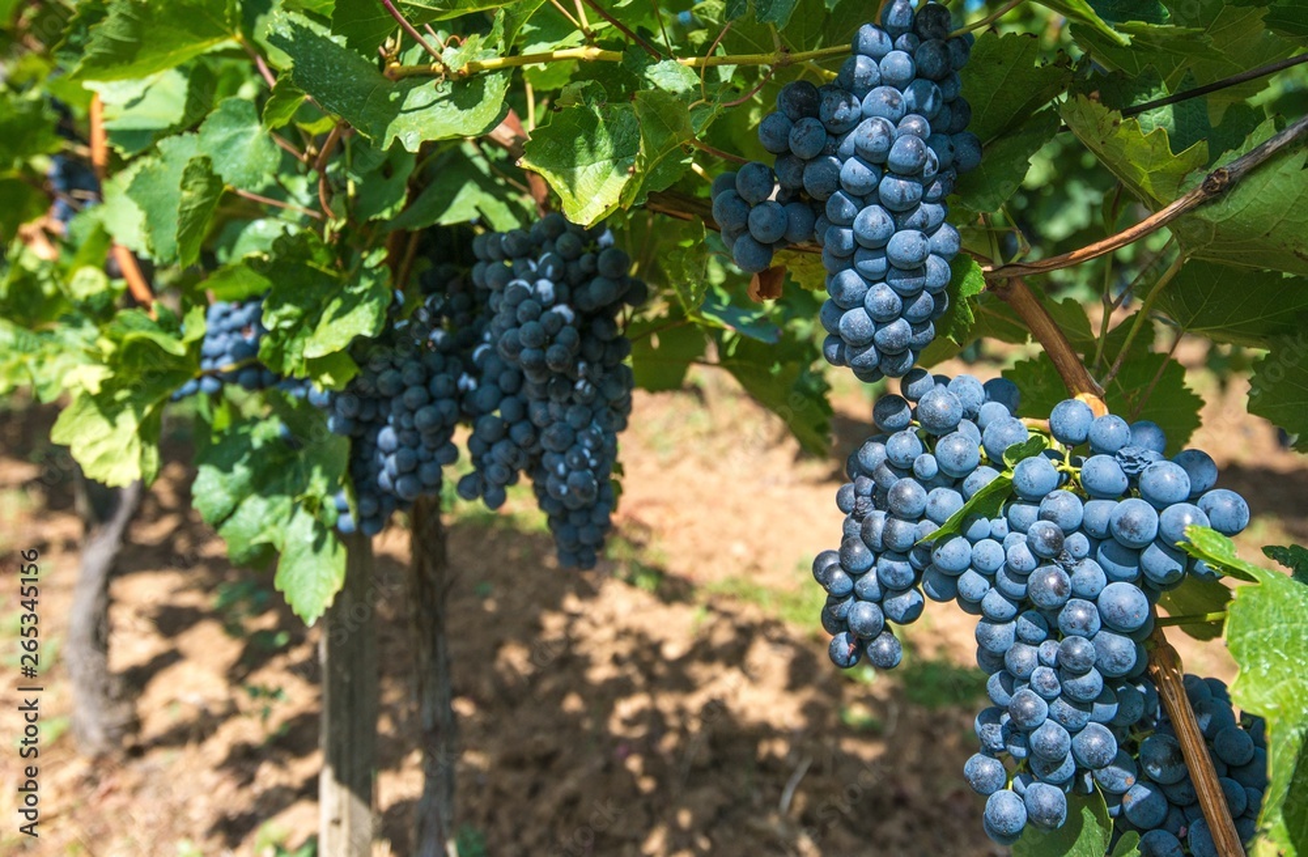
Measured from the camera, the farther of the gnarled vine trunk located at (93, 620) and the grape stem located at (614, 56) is the gnarled vine trunk.
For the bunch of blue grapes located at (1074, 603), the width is 9.0 centimetres.
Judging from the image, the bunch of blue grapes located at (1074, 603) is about 17.4 centimetres long.
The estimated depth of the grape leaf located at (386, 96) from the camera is 50.1 centimetres.
